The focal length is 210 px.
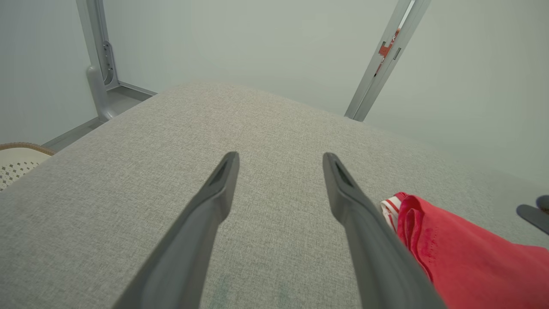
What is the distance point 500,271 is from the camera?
174 millimetres

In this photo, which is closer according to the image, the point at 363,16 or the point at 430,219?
the point at 430,219

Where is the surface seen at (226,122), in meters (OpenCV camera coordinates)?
(-0.074, -0.040, 0.321)

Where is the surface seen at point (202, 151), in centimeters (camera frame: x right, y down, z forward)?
(-8.9, 0.5, 26.0)

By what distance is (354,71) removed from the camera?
67.0 cm

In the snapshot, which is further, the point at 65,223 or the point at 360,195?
the point at 65,223

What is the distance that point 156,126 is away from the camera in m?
0.29

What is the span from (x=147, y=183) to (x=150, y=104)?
18.4 centimetres

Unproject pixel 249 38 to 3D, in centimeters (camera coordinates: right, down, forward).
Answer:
(-8.0, -36.0, 68.0)

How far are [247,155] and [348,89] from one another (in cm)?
56.0

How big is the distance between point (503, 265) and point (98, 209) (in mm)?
372

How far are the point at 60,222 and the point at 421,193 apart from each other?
402mm

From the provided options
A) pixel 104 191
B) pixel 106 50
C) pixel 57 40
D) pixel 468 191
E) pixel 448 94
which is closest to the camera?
pixel 104 191

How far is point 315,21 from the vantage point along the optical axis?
0.61m

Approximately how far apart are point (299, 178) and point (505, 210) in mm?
334

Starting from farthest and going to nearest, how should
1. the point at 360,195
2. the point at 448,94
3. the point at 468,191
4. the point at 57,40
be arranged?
the point at 448,94 → the point at 57,40 → the point at 468,191 → the point at 360,195

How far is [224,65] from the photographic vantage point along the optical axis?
2.450 ft

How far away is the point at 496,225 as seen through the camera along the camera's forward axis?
0.27 m

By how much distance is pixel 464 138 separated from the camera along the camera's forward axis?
2.304 ft

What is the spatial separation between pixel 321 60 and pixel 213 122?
49.9cm

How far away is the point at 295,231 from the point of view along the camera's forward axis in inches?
7.99

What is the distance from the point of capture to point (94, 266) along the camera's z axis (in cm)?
14.9

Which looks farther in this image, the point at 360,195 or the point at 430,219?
the point at 430,219
